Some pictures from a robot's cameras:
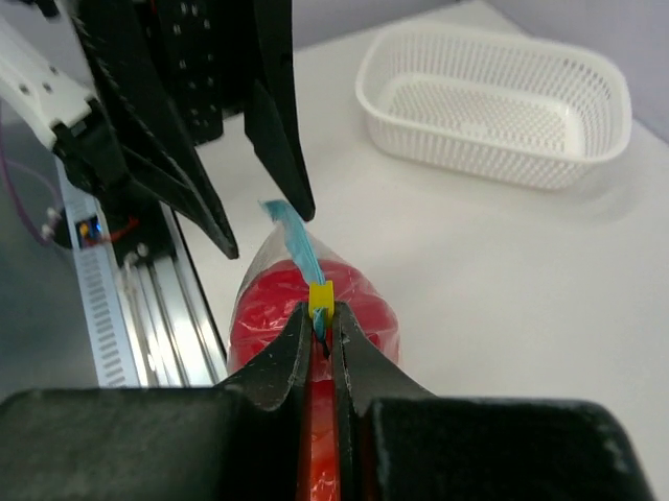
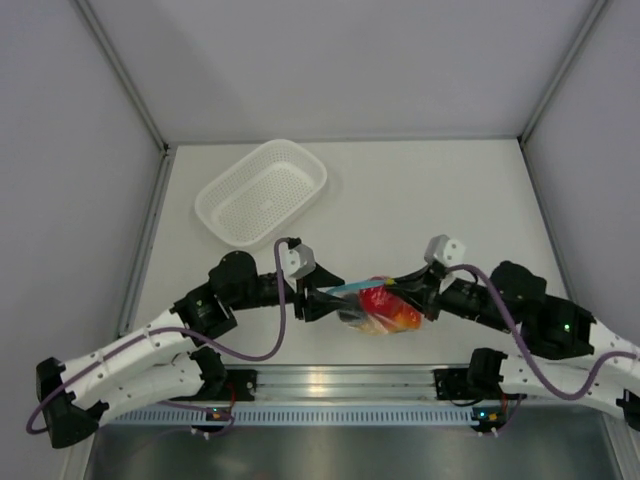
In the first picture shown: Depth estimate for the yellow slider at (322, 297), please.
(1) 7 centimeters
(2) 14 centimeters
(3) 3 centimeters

(2)

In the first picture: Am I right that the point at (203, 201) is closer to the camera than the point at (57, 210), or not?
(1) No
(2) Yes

(2)

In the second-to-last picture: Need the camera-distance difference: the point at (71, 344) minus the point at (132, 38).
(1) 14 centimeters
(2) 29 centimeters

(2)

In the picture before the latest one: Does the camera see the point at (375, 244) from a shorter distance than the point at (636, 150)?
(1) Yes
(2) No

(1)

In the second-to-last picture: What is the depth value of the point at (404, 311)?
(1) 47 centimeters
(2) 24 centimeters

(1)

